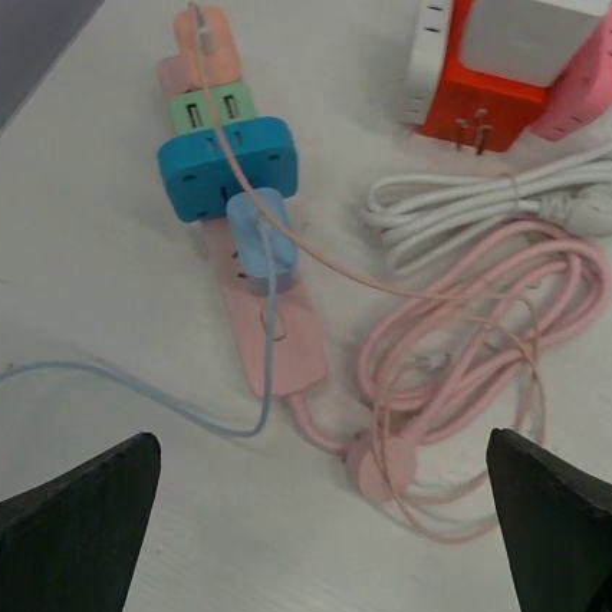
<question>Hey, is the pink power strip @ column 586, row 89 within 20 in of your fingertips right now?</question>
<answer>yep</answer>
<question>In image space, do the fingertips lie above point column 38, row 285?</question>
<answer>nope</answer>
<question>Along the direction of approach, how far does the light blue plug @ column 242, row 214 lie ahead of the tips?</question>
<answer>roughly 5.5 in</answer>
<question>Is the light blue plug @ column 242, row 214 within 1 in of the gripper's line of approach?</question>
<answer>nope</answer>
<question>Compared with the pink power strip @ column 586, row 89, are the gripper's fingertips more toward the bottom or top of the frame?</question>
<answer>bottom</answer>
